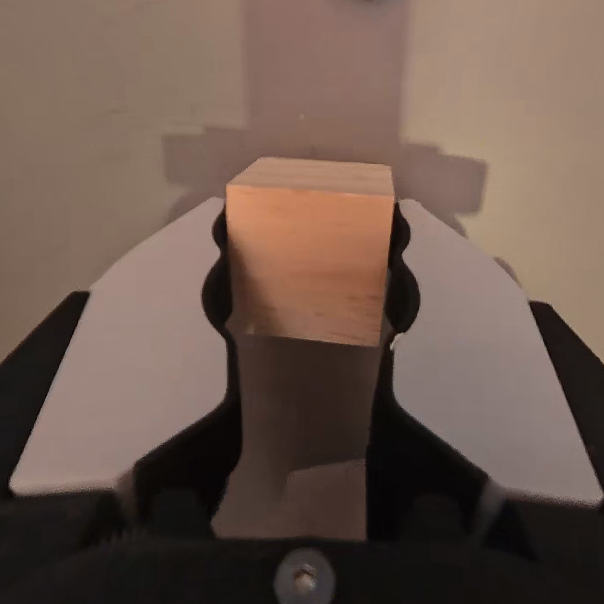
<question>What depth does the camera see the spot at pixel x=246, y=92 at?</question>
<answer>0.153m</answer>
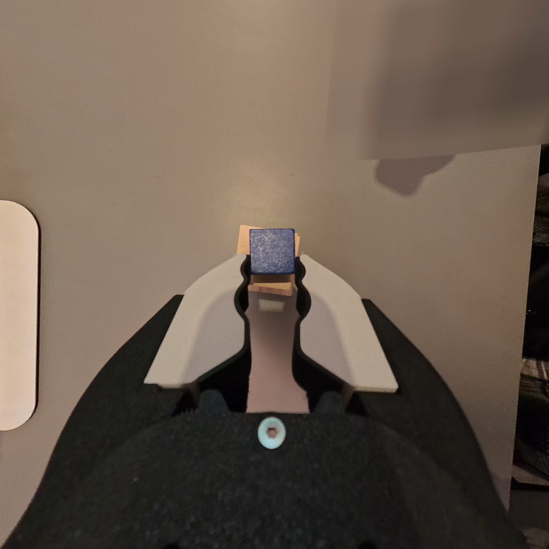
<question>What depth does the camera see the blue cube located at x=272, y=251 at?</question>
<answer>0.127m</answer>
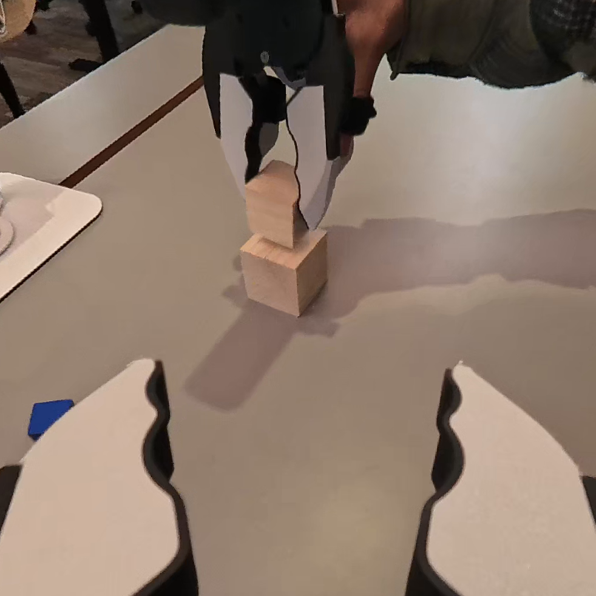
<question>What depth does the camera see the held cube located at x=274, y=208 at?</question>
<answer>0.361m</answer>
